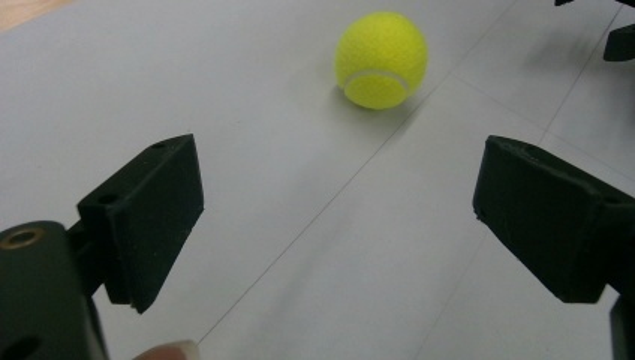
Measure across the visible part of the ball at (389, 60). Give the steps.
Actual size: about 6.3 cm
Opposite edges: (334, 60), (427, 60)
Apparent size = 427 - 334 = 93 px
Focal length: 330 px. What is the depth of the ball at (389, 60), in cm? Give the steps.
Depth = focal length * actual size / apparent size = 330 * 6.3 / 93 = 22.4 cm
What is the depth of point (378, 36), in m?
0.208
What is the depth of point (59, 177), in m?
0.205
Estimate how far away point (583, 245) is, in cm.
6.6
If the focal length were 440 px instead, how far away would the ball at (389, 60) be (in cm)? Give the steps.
Depth = focal length * actual size / apparent size = 440 * 6.3 / 93 = 29.8 cm
